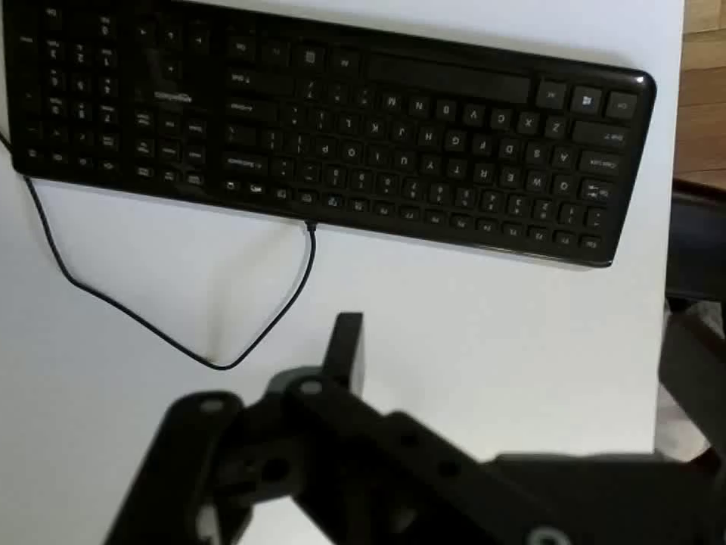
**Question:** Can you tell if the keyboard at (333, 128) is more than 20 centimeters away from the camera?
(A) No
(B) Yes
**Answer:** B

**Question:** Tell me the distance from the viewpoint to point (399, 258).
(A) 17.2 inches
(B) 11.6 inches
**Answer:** A

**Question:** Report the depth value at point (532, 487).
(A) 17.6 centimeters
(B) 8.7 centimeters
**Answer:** B

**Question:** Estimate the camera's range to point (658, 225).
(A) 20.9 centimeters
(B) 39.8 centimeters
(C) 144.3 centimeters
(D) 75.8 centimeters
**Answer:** B

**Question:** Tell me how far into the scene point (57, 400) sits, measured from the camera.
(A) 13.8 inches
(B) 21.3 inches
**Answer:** B

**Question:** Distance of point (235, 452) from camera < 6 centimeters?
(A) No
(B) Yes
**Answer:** A

